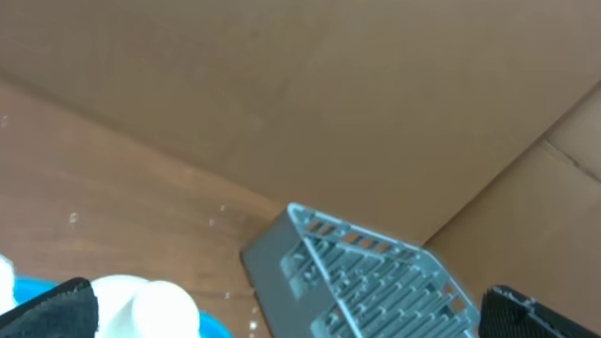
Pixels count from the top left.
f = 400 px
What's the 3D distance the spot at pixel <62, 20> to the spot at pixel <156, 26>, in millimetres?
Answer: 118 millimeters
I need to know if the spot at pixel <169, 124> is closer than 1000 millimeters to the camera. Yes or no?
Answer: yes
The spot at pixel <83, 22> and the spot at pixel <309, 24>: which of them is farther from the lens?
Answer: the spot at pixel <309, 24>
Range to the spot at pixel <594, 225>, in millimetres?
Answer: 883 millimeters
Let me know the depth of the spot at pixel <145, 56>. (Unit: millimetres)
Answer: 572 millimeters
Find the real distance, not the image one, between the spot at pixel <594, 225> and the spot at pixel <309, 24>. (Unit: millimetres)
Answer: 760 millimeters
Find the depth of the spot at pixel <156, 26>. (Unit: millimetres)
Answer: 551 millimeters
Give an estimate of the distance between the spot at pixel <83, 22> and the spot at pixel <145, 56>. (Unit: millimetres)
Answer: 88 millimeters
